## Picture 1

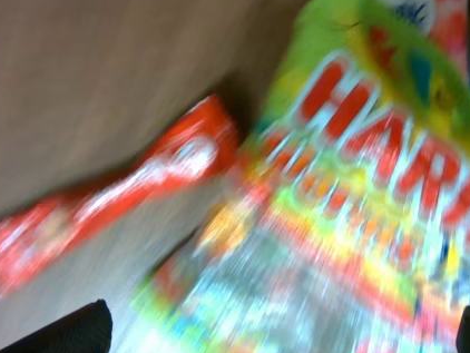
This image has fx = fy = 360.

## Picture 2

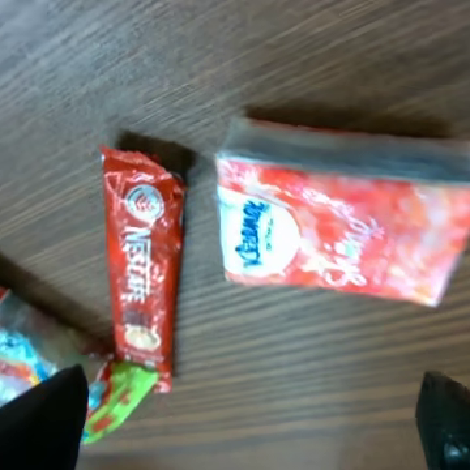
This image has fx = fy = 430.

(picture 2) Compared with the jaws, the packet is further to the right in the image.
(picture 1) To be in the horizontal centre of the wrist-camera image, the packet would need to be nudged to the right.
